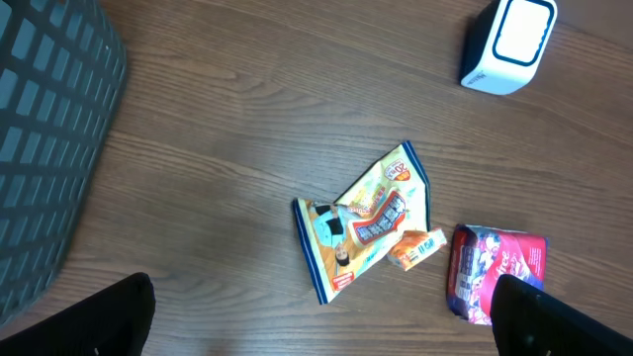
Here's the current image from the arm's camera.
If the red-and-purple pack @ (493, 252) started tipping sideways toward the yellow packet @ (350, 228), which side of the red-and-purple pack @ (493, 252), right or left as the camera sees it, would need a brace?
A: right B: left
B: left
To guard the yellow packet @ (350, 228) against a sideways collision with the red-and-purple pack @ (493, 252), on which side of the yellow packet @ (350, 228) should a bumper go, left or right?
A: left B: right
B: right
